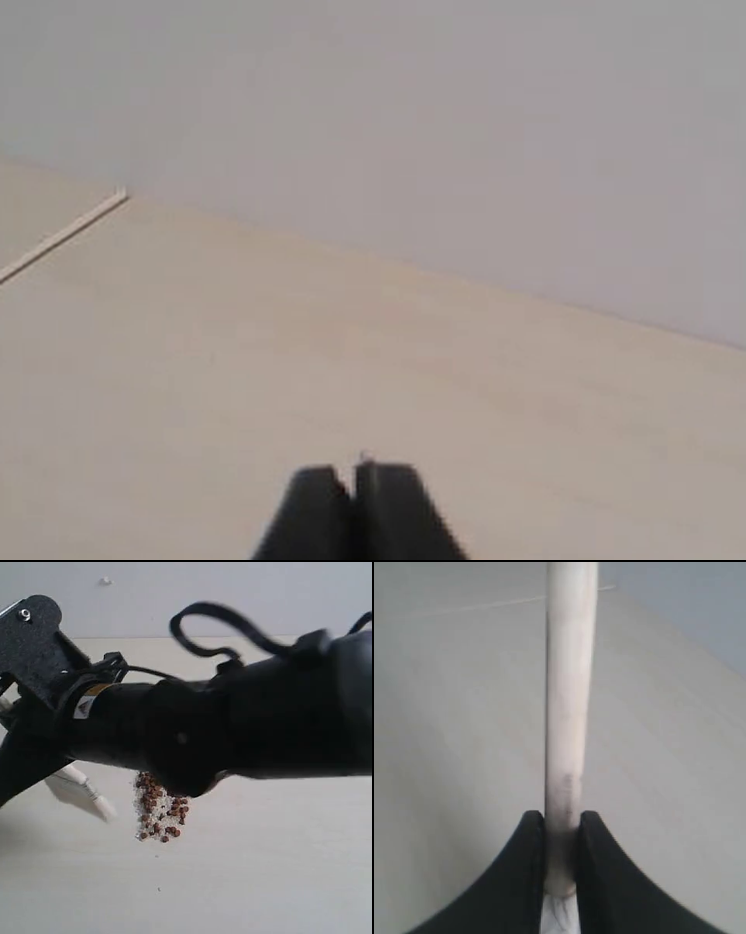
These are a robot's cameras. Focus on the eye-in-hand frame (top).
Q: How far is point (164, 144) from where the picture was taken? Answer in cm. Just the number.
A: 70.6
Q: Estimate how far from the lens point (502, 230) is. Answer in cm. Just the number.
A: 67.1
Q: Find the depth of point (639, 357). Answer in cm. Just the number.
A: 64.2
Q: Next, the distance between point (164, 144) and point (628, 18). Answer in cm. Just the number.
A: 29.9
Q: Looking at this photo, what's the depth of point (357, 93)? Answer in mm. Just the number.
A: 650
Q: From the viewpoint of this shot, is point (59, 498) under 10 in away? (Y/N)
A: N
